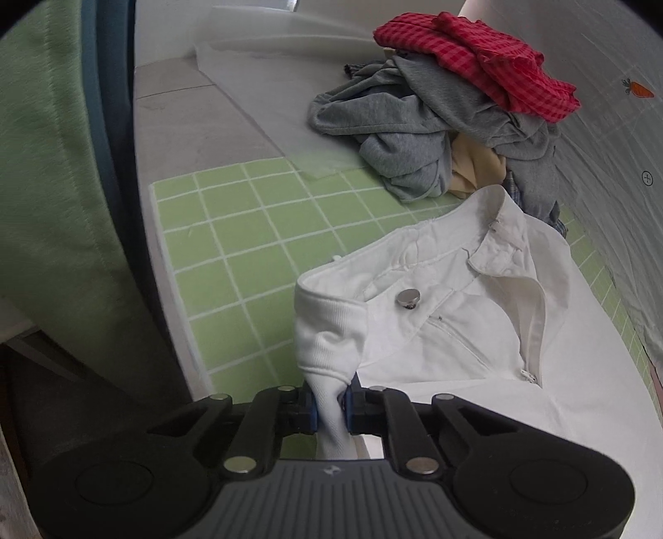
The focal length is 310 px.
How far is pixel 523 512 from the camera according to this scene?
0.127 ft

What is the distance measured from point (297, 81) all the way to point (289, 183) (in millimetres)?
248

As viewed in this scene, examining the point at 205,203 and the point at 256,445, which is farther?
the point at 205,203

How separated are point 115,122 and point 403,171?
0.342 metres

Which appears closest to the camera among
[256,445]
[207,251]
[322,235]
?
[256,445]

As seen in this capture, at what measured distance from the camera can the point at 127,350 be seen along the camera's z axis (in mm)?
339

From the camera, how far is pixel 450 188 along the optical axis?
317mm

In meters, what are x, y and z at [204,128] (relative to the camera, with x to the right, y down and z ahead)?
(-0.134, -0.186, 0.279)

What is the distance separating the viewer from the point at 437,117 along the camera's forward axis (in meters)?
0.277

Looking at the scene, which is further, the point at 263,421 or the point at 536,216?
the point at 536,216

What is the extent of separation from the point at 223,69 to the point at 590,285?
675mm

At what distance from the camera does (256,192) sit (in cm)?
25.2

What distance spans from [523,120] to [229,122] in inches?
13.13

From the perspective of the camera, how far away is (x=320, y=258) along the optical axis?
23.7 centimetres

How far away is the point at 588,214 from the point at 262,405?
685 mm

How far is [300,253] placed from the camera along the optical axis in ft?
0.770

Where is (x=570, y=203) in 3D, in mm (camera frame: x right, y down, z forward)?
(496, -200, 470)

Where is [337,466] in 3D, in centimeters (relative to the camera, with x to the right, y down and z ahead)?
(0.2, 3.6, 6.1)

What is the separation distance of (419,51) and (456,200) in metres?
0.188

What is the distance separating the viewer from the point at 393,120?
281 mm

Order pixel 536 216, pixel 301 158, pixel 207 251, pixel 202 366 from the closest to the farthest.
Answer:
pixel 202 366 < pixel 207 251 < pixel 301 158 < pixel 536 216

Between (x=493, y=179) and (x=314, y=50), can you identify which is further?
(x=314, y=50)

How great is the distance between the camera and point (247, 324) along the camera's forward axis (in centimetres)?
19.7
